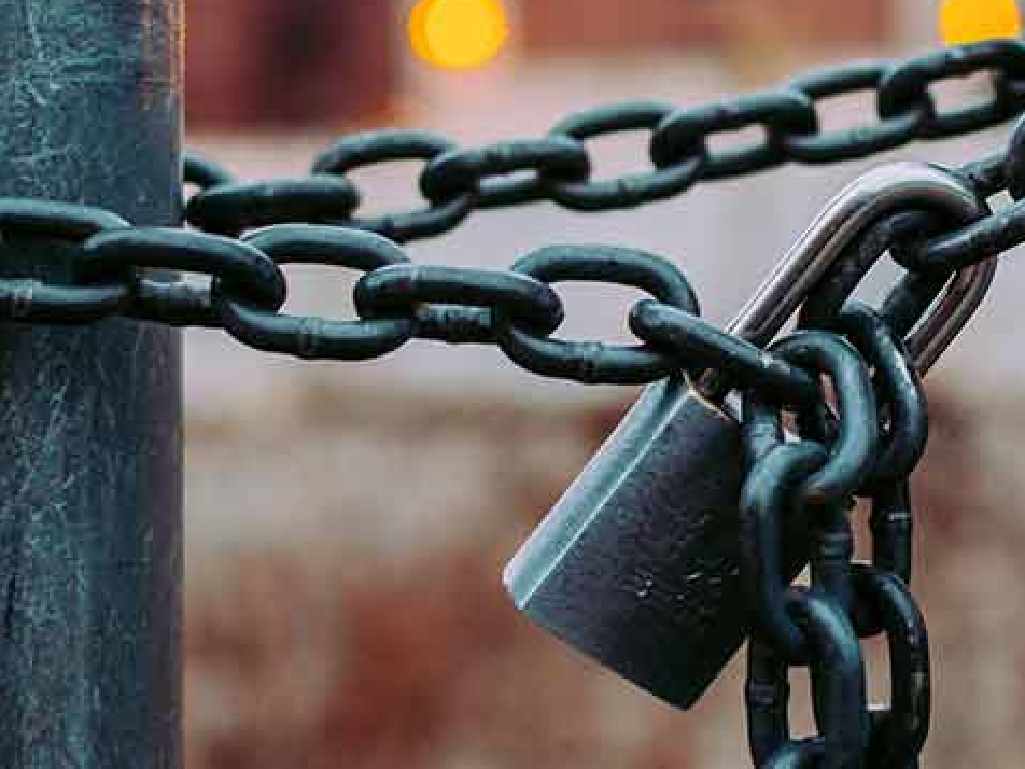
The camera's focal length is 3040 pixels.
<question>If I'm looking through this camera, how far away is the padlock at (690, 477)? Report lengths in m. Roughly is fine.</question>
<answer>0.57</answer>
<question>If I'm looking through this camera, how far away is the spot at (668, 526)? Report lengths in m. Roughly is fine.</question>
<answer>0.57</answer>
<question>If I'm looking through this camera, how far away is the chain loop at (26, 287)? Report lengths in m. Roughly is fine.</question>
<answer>0.55</answer>
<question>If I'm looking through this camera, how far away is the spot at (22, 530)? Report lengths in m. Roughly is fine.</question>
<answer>0.56</answer>
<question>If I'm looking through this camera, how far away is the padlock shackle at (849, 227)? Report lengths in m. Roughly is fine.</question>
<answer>0.57</answer>
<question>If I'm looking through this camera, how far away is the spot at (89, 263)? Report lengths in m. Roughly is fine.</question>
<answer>0.55</answer>
